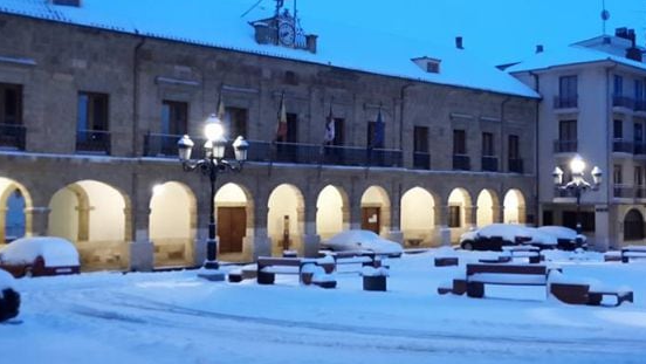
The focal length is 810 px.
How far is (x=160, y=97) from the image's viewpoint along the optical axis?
28.5 m

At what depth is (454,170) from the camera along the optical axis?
3862cm

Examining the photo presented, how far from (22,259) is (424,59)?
75.5 feet

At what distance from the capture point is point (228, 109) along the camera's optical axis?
101 ft

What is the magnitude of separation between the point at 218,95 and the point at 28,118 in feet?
23.1

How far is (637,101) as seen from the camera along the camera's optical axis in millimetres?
42215

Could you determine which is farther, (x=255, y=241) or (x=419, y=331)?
(x=255, y=241)

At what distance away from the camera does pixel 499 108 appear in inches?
1608

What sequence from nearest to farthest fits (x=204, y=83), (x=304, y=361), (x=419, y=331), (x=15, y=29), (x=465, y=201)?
1. (x=304, y=361)
2. (x=419, y=331)
3. (x=15, y=29)
4. (x=204, y=83)
5. (x=465, y=201)

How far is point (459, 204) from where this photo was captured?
41268 mm

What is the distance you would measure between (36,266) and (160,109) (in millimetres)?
9770

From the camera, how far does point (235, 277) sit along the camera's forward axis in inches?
742

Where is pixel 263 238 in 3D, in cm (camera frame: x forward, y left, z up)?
(3097, 223, -213)

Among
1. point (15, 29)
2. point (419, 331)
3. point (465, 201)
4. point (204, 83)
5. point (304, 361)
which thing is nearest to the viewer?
point (304, 361)

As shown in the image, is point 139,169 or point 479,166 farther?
point 479,166

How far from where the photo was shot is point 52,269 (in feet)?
66.4

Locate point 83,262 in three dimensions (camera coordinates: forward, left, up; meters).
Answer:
(28.95, 8.36, -2.82)

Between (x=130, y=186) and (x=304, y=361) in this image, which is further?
(x=130, y=186)

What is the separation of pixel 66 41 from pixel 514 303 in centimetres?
1863

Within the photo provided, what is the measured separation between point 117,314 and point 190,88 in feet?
56.0

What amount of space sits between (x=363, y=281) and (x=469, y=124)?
2439 centimetres

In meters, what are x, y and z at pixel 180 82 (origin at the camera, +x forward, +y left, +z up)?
(28.95, 5.02, 3.52)

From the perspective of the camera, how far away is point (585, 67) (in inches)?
1594
